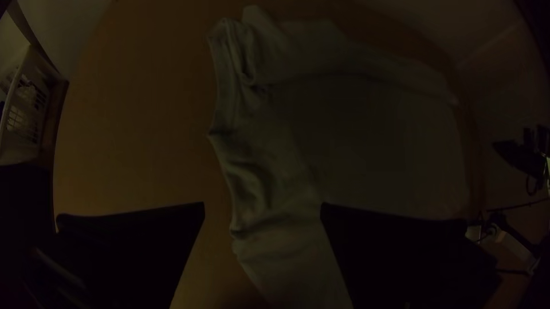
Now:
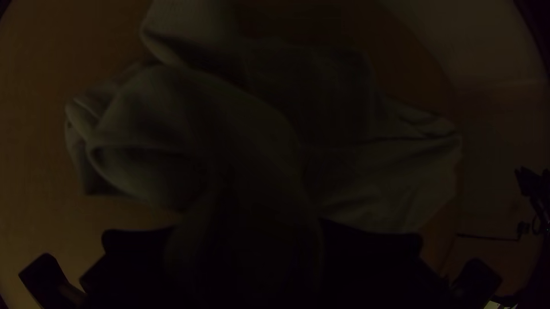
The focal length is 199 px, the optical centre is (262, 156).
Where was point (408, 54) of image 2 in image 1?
[377, 29]
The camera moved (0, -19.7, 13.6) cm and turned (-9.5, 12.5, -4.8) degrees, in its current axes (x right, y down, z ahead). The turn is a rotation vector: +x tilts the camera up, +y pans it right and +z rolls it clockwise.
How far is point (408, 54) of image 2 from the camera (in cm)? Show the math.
In image 1: (377, 29)
Lens distortion: too large to triangulate
Estimated depth ≈ 23.4 cm
